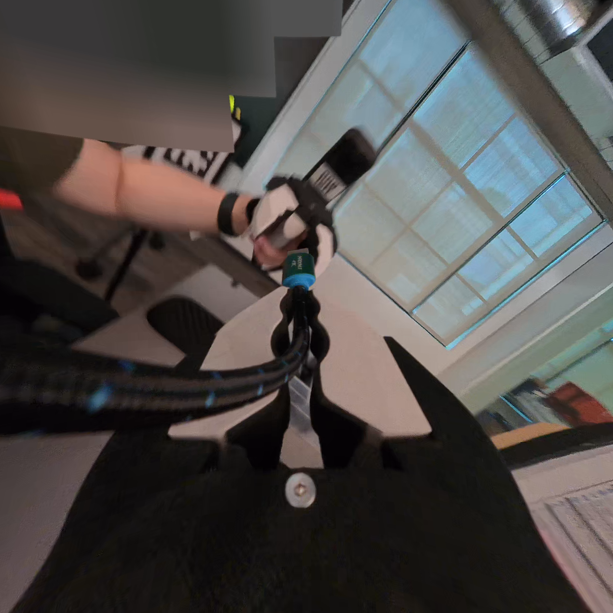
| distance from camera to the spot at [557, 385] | 355.4 centimetres |
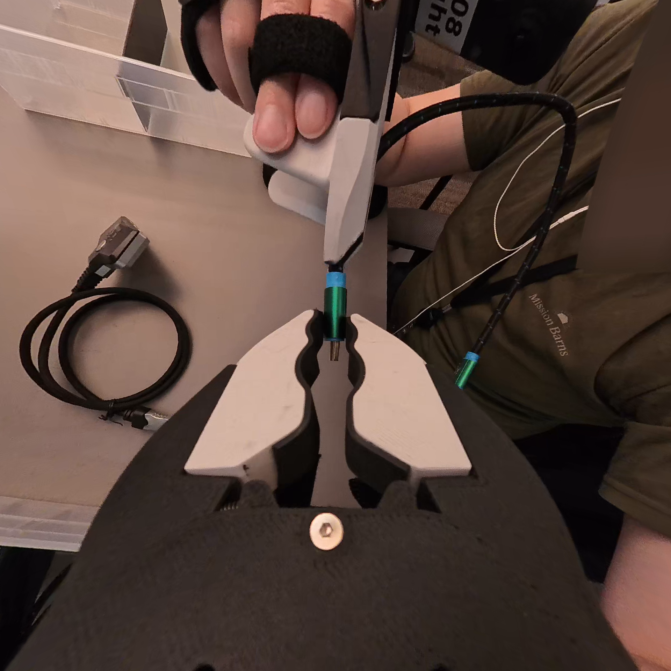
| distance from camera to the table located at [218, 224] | 37.0 centimetres |
